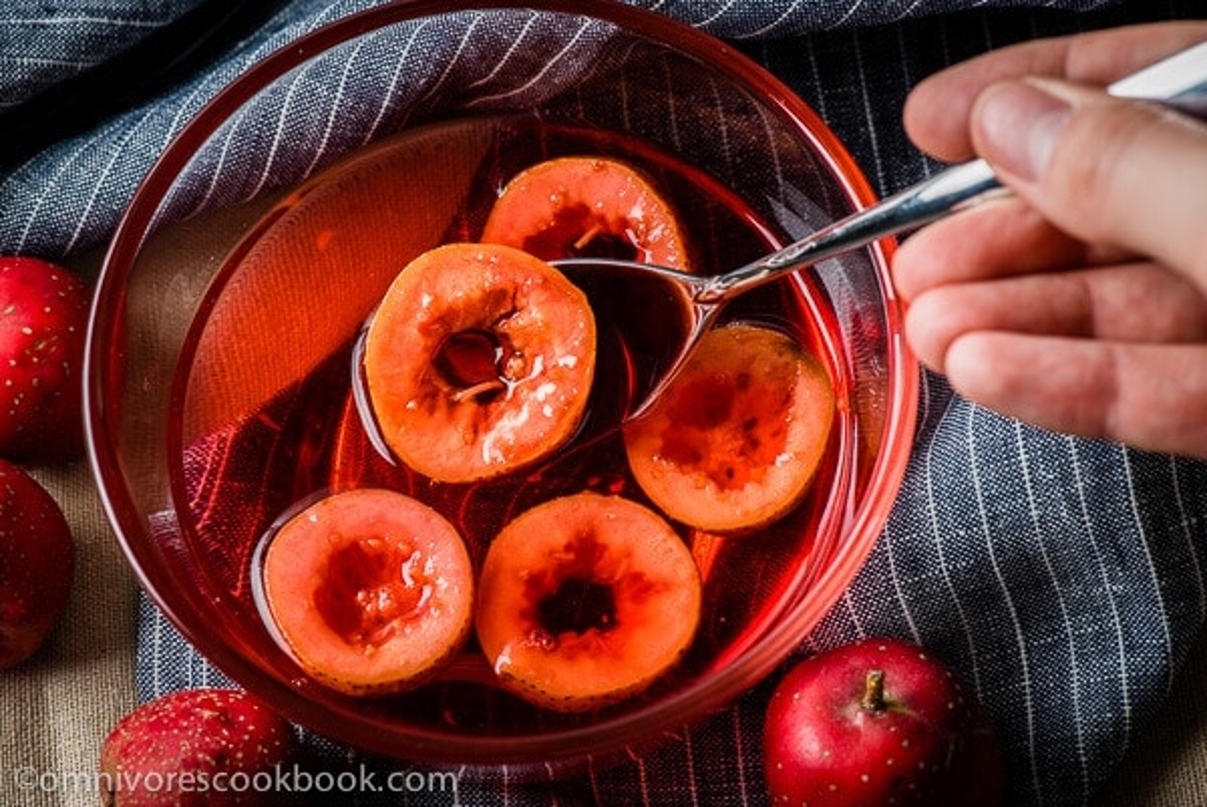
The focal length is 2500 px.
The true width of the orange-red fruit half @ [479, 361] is 3.1 cm.
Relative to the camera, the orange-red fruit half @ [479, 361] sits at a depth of 34.3 cm.
